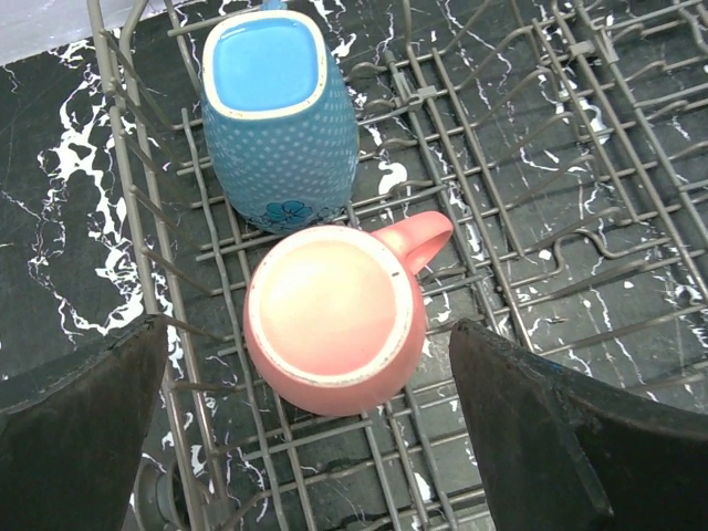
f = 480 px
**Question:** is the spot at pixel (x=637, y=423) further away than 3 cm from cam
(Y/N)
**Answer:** Y.

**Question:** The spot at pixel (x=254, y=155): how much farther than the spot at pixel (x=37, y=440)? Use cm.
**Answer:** 12.4 cm.

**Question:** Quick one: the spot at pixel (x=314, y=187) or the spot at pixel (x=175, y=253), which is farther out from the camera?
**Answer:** The spot at pixel (x=175, y=253).

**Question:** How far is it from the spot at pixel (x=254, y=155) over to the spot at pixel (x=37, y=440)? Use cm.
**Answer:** 14.6 cm.

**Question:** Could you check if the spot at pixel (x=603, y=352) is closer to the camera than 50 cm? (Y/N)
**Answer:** Y.

